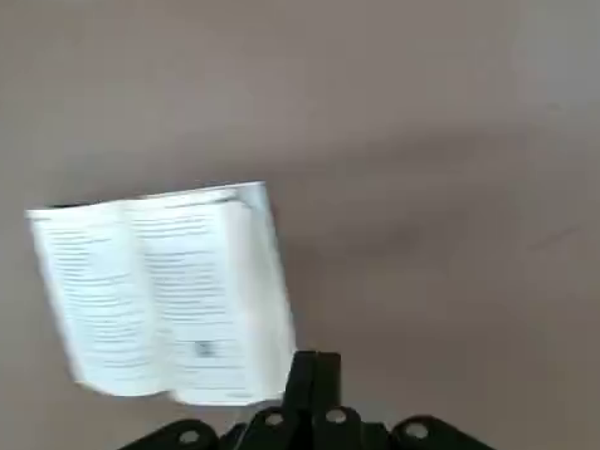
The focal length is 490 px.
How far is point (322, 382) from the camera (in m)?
0.13
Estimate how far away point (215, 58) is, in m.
0.50
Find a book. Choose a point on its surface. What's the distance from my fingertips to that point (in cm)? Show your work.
Where the fingertips would meet: pixel (320, 372), depth: about 15.6 cm
Book: pixel (165, 282), depth: about 53.4 cm
Ahead = object depth - fingertip depth = 53.4 - 15.6 = 37.8 cm
Right of the fingertips: about -19.2 cm
Down from the fingertips: about 3.4 cm
Distance = sqrt(ahead^2 + right^2 + down^2) = sqrt(37.8^2 + (-19.2)^2 + 3.4^2) = 42.5 cm
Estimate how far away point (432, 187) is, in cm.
44.8
